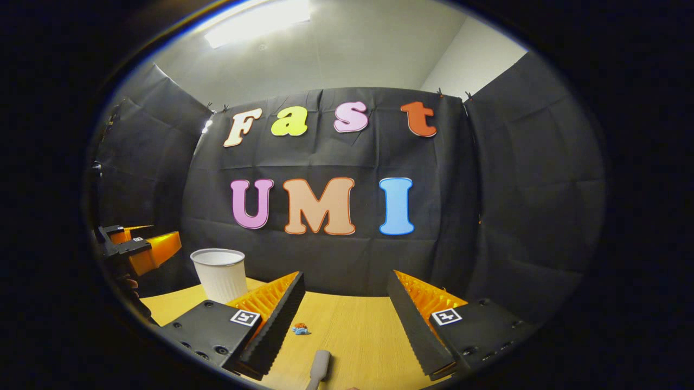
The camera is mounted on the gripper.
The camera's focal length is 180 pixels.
Query: Distance, the trash at (301,329) to the bin at (219,273)?
Options: 43 centimeters | 61 centimeters | 30 centimeters | 21 centimeters
Result: 30 centimeters
Query: Distance, the surface at (407,109) to the surface at (278,267)?
Options: 181 centimeters | 110 centimeters | 40 centimeters | 67 centimeters
Result: 110 centimeters
Query: Distance, the surface at (422,132) to the surface at (452,126)?
Options: 31 centimeters | 20 centimeters
Result: 20 centimeters
Query: Distance, the surface at (249,304) to the surface at (470,242)?
Options: 41 centimeters | 84 centimeters
Result: 84 centimeters
Query: I'd like the distance from the camera to the surface at (278,267).
Options: 35 centimeters | 74 centimeters
Result: 74 centimeters
Query: Give me the depth of the surface at (407,109).
Options: 349 centimeters | 75 centimeters | 751 centimeters | 162 centimeters
Result: 75 centimeters
Query: In terms of distance to the camera, which is greater: the bin at (219,273) or the surface at (452,126)?
Options: the bin at (219,273) | the surface at (452,126)
Result: the surface at (452,126)
Query: Which is at a greater distance from the camera, the trash at (301,329) or the surface at (470,242)?
Options: the surface at (470,242) | the trash at (301,329)
Result: the surface at (470,242)
